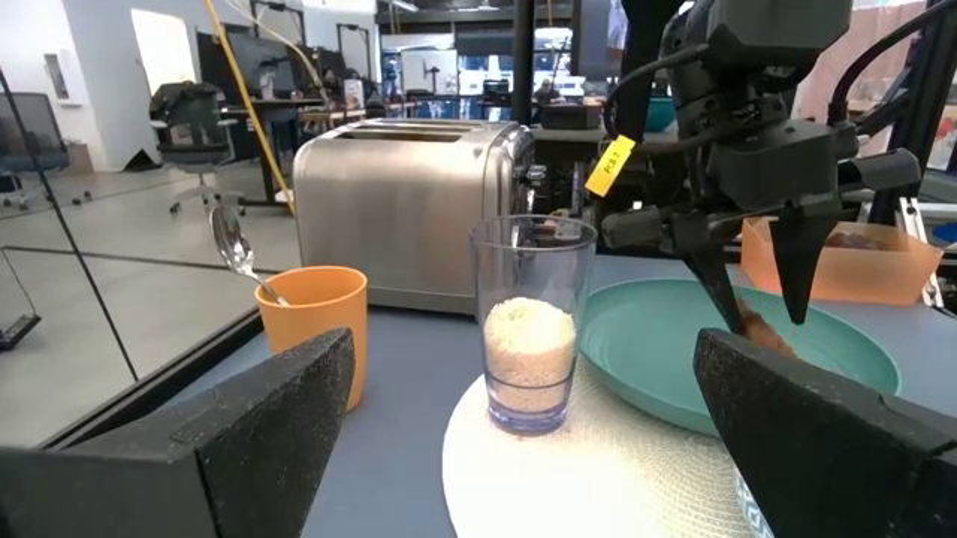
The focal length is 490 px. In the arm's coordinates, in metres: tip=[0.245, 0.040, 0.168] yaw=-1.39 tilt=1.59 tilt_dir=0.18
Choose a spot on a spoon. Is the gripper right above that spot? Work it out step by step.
Spoon: at (232, 245)
Going straight down, the gripper lands: below the image
Gap right in the image ≈ -0.193 m
Gap up in the image ≈ 0.239 m
Image right, in the arm's axes = (cos(yaw), sin(yaw)) = (cos(-1.39), sin(-1.39)) = (0.180, -0.984)
Image up, in the arm's axes = (-sin(yaw), cos(yaw)) = (0.984, 0.180)
Move = gap right * image right + gap up * image up = -0.193 * (0.180, -0.984) + 0.239 * (0.984, 0.180) = (0.200, 0.233) m
New position = tip + move = (0.245, 0.040) + (0.200, 0.233) = (0.445, 0.273) m
Length of the move = sqrt(0.200^2 + 0.233^2) = 0.307 m
Lined up (within 0.02 m)? 0.307 >= 0.02, so no
